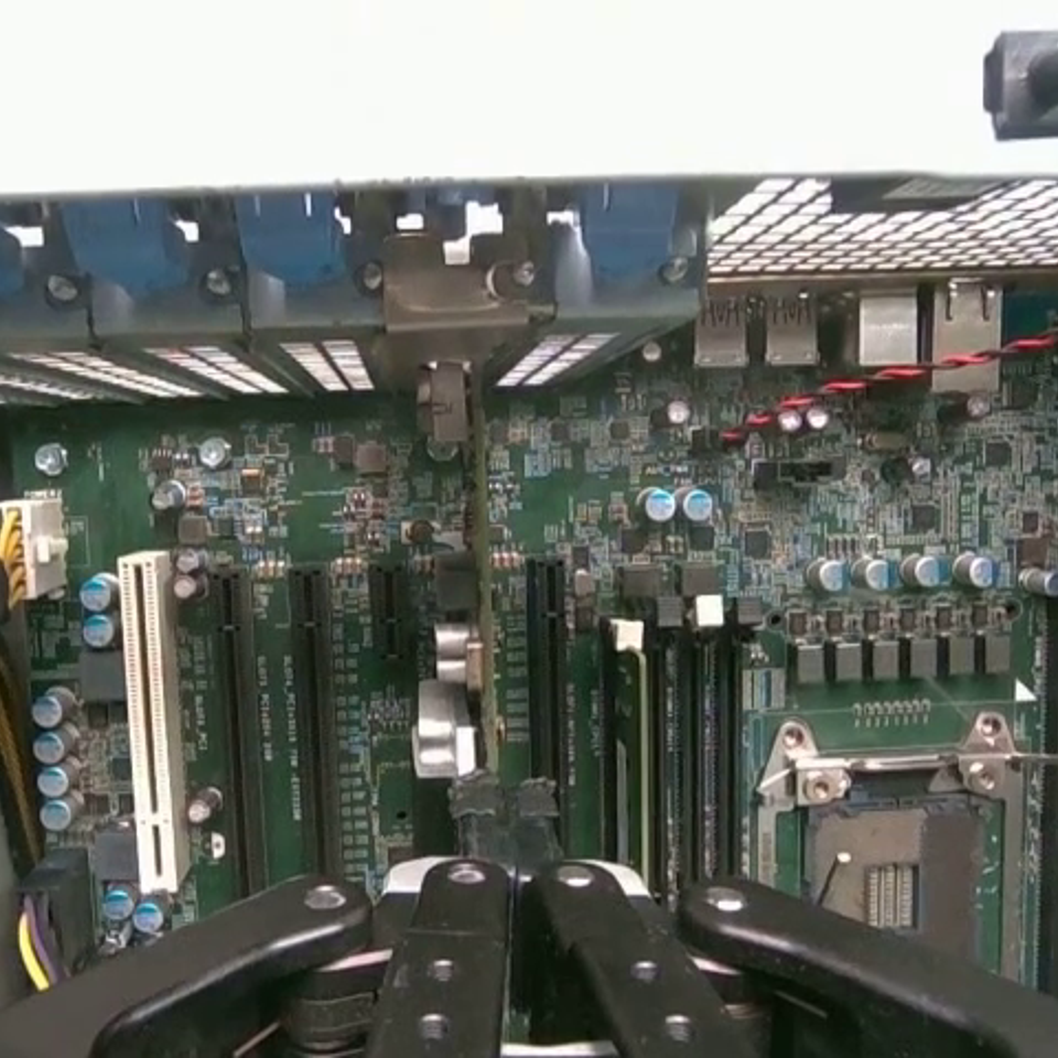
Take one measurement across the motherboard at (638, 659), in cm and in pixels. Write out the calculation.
Actual size: about 27.7 cm
Edge pixels: (32, 672), (1052, 651)
Size in pixels = sqrt((1052 - 32)^2 + (672 - 651)^2) = 1020 px
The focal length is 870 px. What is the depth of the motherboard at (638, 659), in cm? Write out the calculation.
Distance from the camera = focal length * actual size / size in pixels = 870 * 27.7 / 1020 = 23.6 cm
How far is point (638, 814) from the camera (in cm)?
23.2
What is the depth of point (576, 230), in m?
0.115
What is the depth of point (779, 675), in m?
0.235
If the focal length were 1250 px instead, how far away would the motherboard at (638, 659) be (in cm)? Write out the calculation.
Distance from the camera = focal length * actual size / size in pixels = 1250 * 27.7 / 1020 = 33.9 cm
